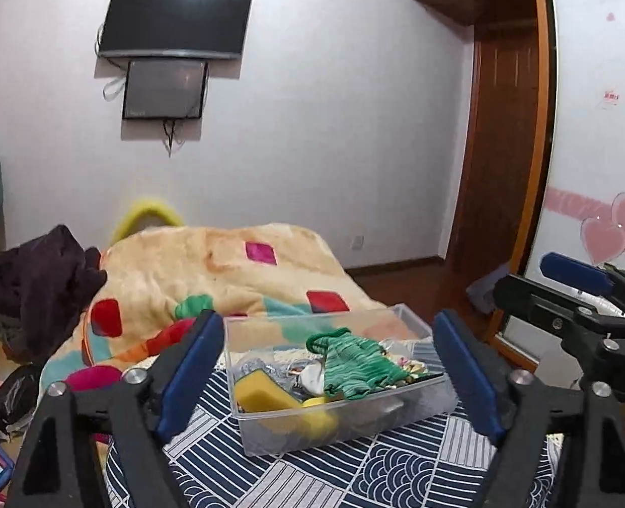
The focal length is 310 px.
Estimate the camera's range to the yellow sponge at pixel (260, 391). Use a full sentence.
From where the picture was taken, the yellow sponge at pixel (260, 391) is about 24.3 cm away.
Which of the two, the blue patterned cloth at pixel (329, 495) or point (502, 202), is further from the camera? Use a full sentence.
Between the blue patterned cloth at pixel (329, 495) and point (502, 202), the more distant from the lens is point (502, 202).
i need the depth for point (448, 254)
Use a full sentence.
The camera depth at point (448, 254) is 236.1 cm.
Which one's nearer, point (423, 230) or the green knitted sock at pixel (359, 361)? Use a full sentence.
Of the green knitted sock at pixel (359, 361) and point (423, 230), the one nearer the lens is the green knitted sock at pixel (359, 361).
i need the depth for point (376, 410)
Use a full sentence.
The depth of point (376, 410) is 27.0 cm.
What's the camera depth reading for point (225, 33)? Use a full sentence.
Point (225, 33) is at a depth of 116.9 cm.
